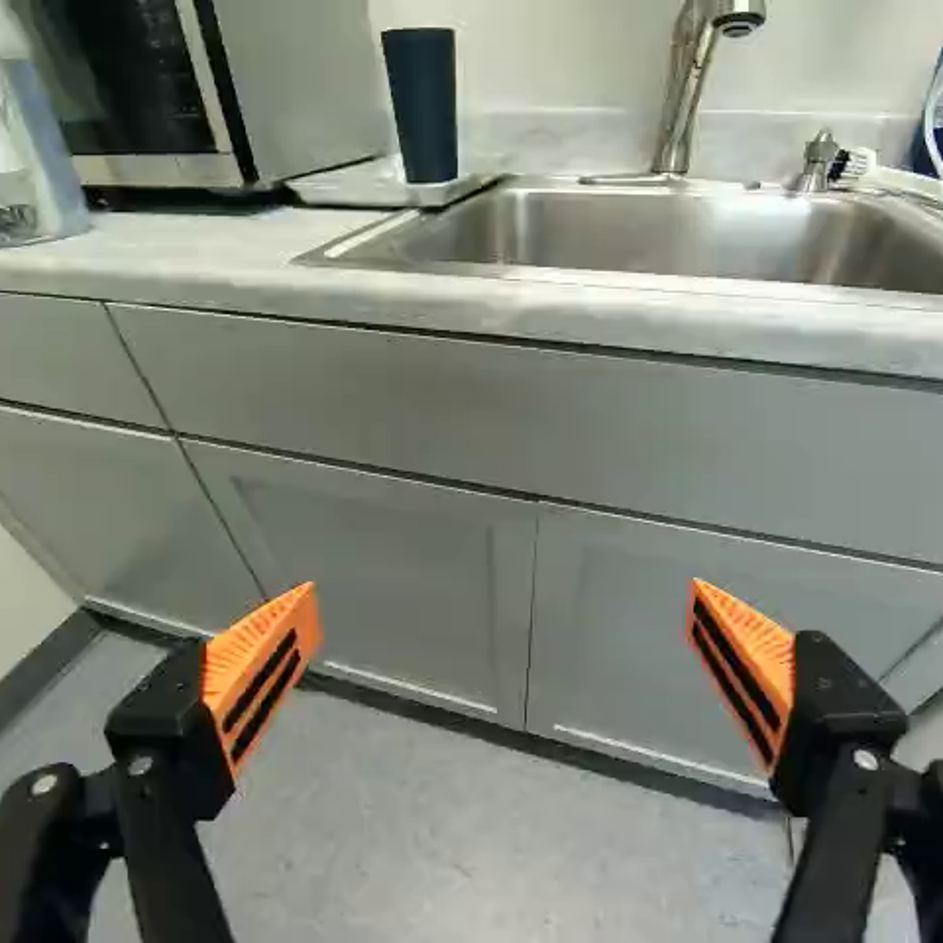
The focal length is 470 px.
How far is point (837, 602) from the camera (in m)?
0.432
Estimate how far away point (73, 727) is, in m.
0.895
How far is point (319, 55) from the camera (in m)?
0.571
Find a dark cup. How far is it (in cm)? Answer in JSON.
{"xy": [417, 57], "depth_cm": 50.6}
